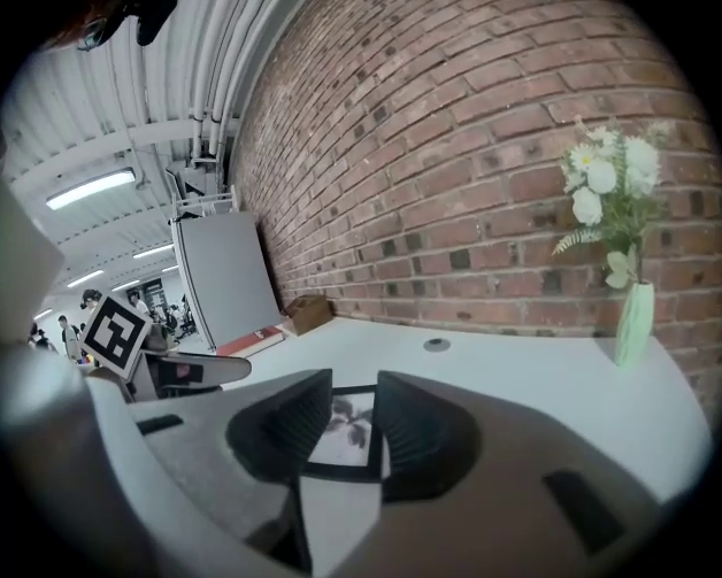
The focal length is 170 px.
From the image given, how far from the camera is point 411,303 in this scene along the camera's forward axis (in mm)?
460

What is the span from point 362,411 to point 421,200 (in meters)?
0.421

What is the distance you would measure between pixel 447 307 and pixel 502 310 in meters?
0.122

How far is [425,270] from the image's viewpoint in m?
0.401

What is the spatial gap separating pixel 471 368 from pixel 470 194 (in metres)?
0.320

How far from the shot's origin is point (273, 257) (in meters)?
1.133

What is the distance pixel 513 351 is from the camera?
25.1cm

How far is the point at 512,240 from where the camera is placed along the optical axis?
255mm

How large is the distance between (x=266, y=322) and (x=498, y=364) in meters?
1.231

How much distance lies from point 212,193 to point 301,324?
2801mm

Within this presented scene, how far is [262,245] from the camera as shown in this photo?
123.6 centimetres

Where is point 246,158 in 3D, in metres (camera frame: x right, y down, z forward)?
(-0.944, -1.095, 1.071)

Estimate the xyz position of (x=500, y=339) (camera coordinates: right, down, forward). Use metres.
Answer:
(0.286, 0.103, 0.295)

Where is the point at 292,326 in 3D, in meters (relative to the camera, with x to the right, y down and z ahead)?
(-0.252, 0.140, 0.605)

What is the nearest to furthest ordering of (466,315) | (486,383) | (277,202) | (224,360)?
(224,360) < (486,383) < (466,315) < (277,202)

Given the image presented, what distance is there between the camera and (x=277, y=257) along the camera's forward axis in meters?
1.067

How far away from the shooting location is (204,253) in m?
0.821

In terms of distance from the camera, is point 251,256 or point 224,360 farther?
point 251,256

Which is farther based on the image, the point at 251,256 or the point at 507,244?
the point at 251,256

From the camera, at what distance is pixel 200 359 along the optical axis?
137 millimetres

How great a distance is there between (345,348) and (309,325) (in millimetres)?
242

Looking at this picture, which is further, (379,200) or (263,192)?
(263,192)

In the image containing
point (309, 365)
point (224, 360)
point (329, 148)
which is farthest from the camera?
point (329, 148)
